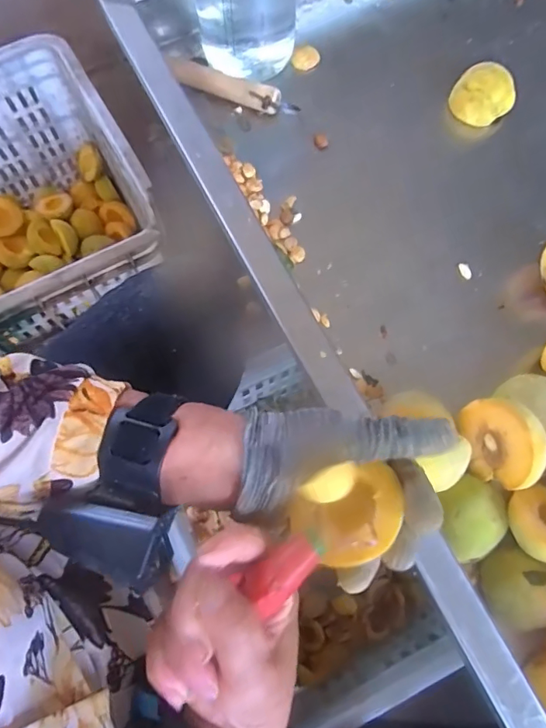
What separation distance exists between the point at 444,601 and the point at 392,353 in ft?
0.633

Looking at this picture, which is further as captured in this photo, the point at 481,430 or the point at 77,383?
the point at 481,430

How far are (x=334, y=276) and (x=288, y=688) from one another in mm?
315

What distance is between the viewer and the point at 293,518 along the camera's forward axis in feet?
0.884

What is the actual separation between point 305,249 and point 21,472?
0.292m

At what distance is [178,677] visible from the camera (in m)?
0.232

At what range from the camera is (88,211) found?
2.796 feet

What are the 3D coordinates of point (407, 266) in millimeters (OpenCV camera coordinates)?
(122, -87, 450)

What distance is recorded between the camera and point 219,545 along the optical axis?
23.4 centimetres

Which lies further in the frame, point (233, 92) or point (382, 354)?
point (233, 92)

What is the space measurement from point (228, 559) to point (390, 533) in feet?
0.274

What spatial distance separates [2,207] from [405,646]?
2.830ft

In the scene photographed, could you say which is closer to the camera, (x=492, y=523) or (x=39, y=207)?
(x=492, y=523)

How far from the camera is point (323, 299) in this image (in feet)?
1.414

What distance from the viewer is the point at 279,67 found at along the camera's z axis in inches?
20.00

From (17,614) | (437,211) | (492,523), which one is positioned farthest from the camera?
(437,211)

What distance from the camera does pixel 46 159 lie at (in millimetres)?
836

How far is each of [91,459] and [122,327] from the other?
0.617 ft

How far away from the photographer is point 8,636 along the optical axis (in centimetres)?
23.1

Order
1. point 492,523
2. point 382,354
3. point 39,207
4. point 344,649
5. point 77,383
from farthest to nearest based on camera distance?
point 39,207, point 344,649, point 382,354, point 492,523, point 77,383

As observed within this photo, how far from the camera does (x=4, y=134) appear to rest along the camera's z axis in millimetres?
756

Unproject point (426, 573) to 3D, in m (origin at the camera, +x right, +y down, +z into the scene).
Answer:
(0.100, 0.137, 0.314)

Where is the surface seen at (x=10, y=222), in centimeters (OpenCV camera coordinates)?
(-43.4, -23.2, 82.0)
